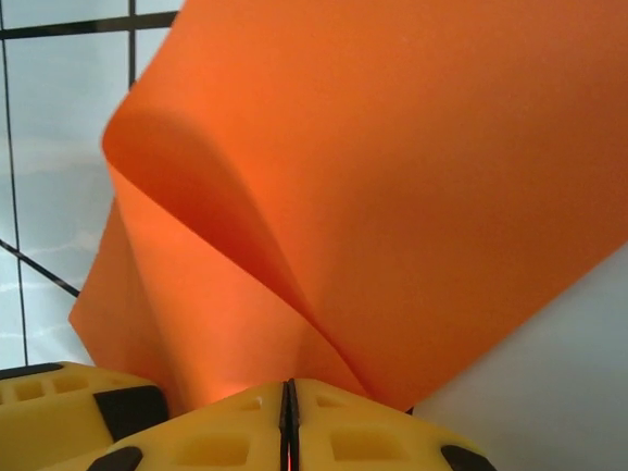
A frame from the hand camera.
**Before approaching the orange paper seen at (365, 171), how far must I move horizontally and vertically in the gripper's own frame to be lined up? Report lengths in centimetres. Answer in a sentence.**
Aligning the claw with the orange paper seen at (365, 171) in the tool frame takes 1.4 centimetres right and 4.8 centimetres up.

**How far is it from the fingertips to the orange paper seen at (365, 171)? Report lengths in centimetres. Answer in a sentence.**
The straight-line distance between the gripper tips and the orange paper seen at (365, 171) is 5.2 centimetres.

